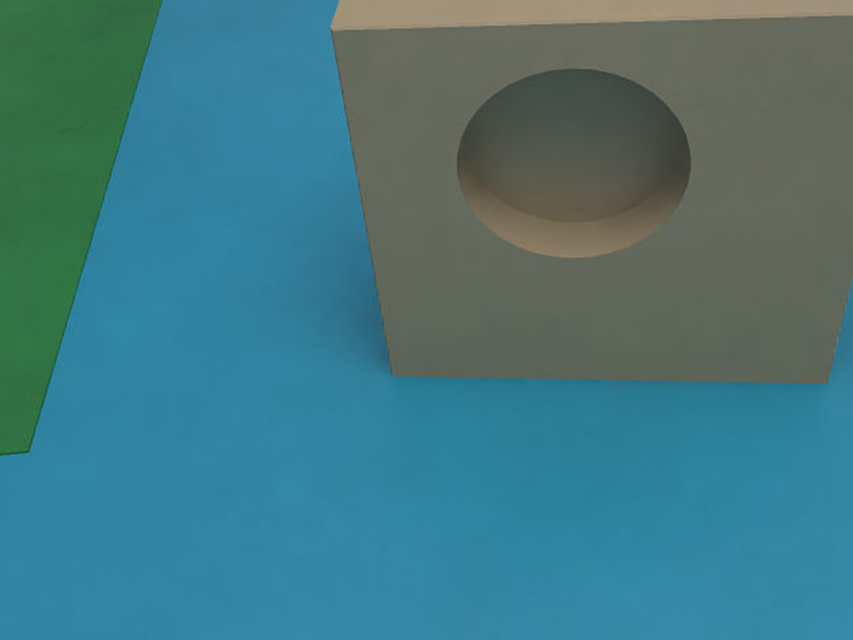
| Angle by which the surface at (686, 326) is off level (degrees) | 90 |
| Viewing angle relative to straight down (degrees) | 46 |
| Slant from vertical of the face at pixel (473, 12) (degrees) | 90 |
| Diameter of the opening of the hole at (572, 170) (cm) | 5 |
